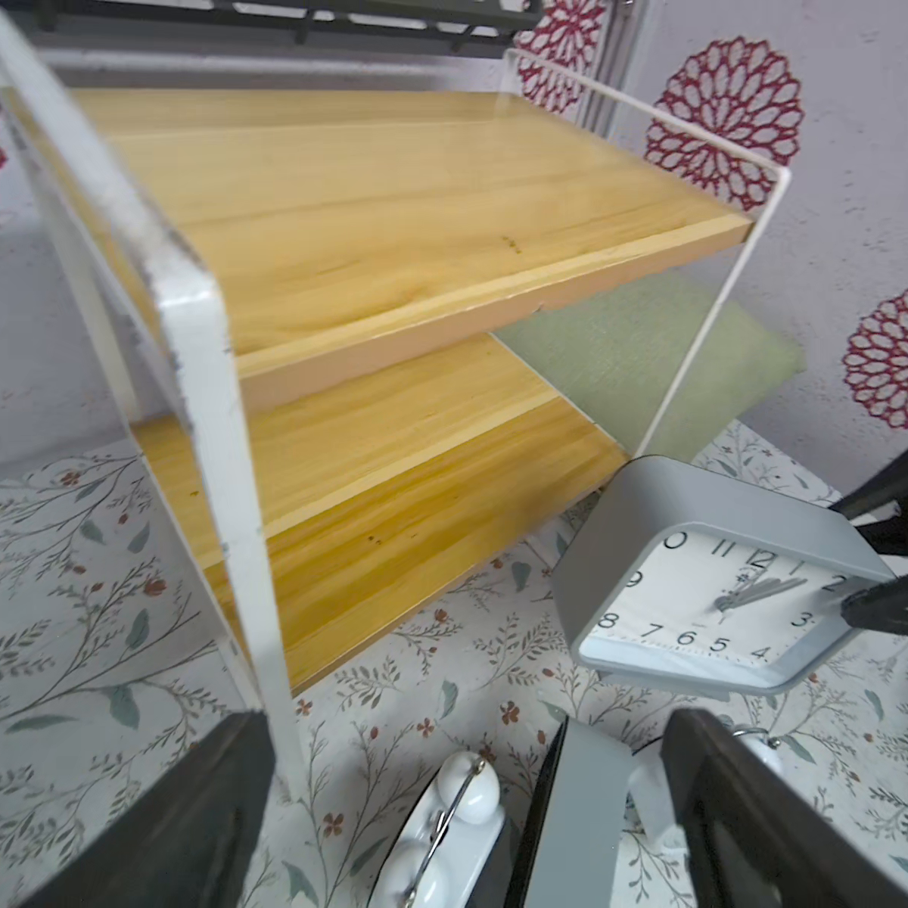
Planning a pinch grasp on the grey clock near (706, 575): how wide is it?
15.3cm.
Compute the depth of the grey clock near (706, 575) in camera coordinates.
23.2cm.
